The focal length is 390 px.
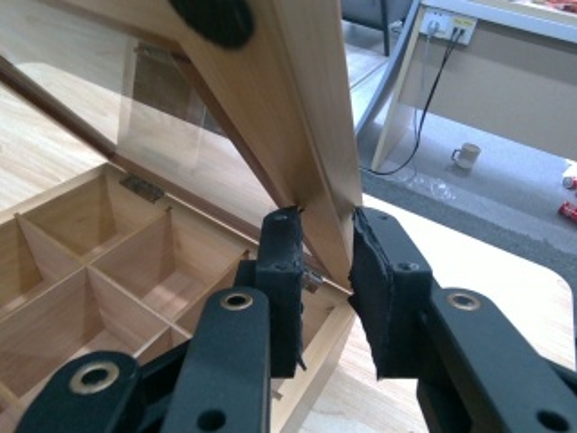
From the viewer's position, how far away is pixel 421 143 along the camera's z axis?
2.01 metres

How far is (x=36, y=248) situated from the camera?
270mm

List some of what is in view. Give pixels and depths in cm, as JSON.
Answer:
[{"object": "dividers", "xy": [94, 275], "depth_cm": 23.3}]

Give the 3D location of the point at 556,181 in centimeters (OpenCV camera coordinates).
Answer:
(131.9, -17.3, 189.5)

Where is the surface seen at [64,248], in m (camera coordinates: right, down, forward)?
(-0.140, 0.020, 0.244)

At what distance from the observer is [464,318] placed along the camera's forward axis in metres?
0.07

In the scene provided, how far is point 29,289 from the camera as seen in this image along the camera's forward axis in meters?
0.29

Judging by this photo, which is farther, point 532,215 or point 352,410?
point 532,215

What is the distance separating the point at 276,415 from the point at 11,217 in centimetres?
21.3

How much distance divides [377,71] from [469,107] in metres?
1.54

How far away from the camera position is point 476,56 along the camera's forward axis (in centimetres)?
132.3

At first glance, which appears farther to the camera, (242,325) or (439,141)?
(439,141)

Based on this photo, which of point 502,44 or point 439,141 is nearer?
point 502,44

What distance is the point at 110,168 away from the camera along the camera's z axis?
31.0cm

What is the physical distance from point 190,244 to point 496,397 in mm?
259

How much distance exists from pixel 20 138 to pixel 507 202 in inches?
69.61

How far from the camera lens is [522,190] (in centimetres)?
179.1

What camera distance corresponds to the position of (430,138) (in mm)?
2072
